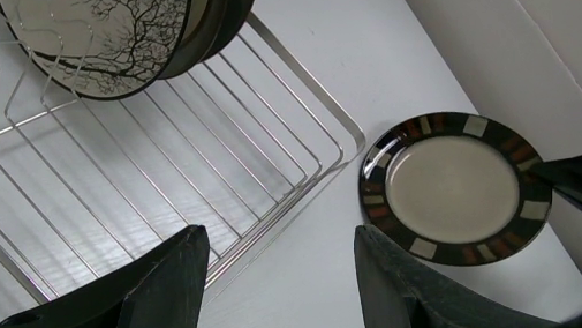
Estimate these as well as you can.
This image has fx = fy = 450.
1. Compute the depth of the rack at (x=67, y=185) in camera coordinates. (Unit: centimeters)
38.1 cm
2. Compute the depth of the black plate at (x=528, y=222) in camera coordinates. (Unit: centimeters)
50.2 cm
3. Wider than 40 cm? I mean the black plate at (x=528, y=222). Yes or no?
No
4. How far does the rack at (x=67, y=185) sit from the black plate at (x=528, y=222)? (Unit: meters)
0.472 m
